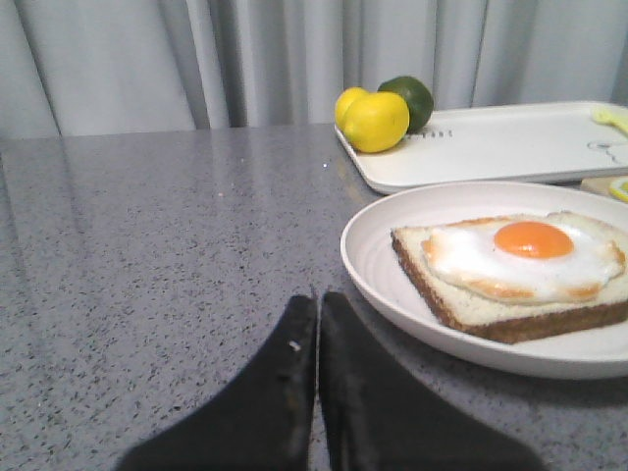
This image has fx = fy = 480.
What distance is pixel x=133, y=105 from the camera at? Tell me briefly.
The depth at pixel x=133, y=105 is 0.684 m.
Pixel x=214, y=289 is less than 0.6 m from camera, true? Answer yes or no.
yes
Along the viewing direction, how far away is pixel x=207, y=389? Tell me briefly.
Pixel x=207, y=389 lies at roughly 0.220 m from the camera.
